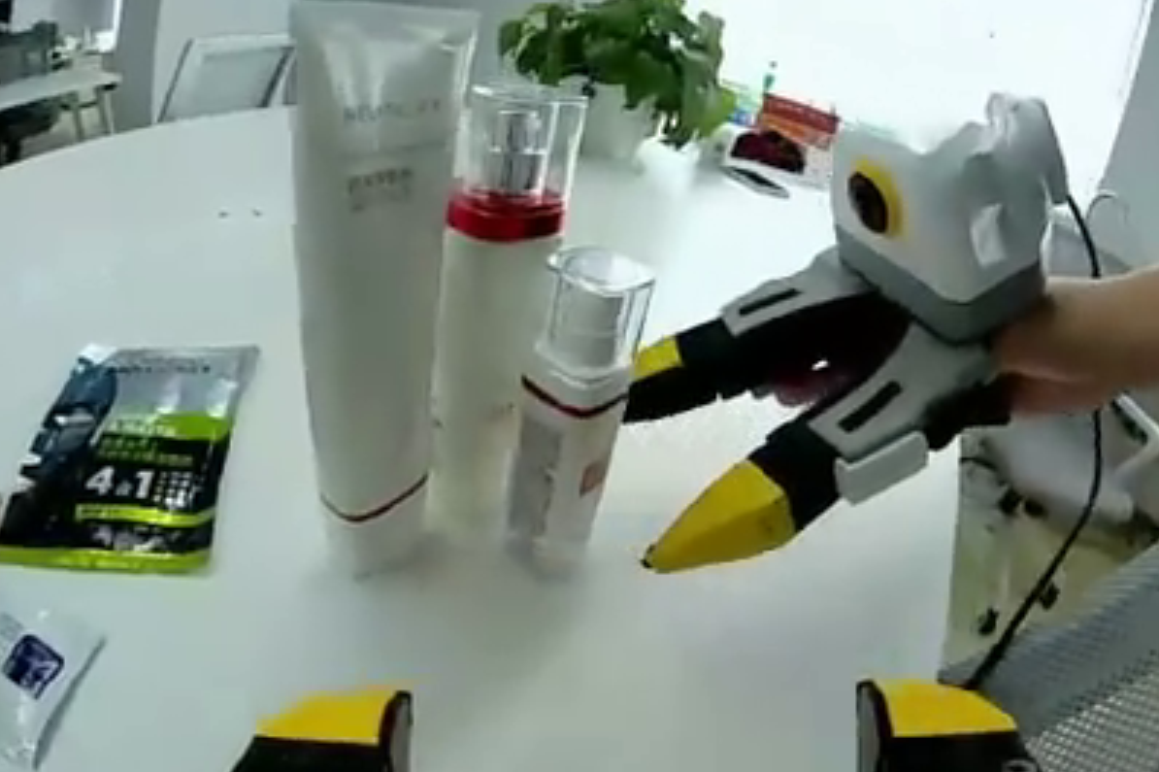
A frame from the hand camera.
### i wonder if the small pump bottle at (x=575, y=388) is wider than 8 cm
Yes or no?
No.

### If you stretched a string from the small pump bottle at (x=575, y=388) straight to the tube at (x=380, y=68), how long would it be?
They're about 10.6 cm apart.

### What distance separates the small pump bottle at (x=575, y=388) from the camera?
The depth is 18.2 cm.

